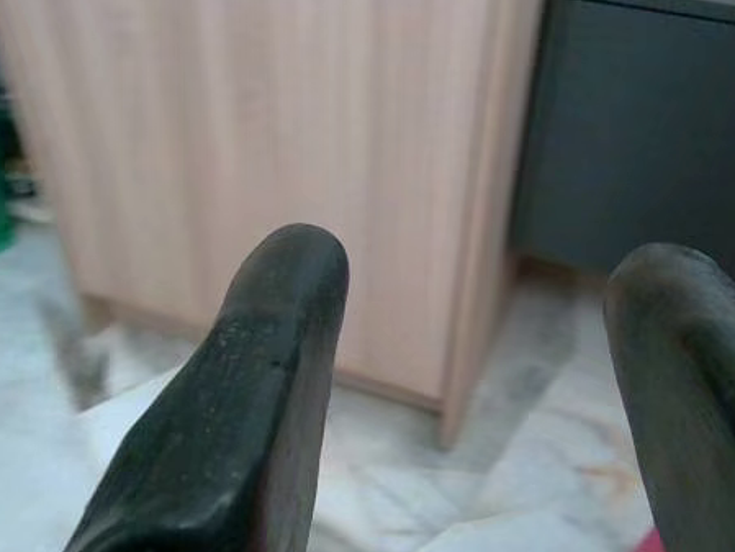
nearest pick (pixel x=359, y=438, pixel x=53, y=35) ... Pixel x=53, y=35.
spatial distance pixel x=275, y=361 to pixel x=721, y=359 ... 4.7 cm.
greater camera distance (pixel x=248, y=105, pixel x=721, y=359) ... Pixel x=248, y=105.
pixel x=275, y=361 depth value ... 6.8 cm.
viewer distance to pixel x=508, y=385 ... 98.1 cm.
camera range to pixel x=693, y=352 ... 7.3 cm.
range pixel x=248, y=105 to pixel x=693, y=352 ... 67.1 cm.
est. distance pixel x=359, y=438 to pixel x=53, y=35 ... 60.2 cm.
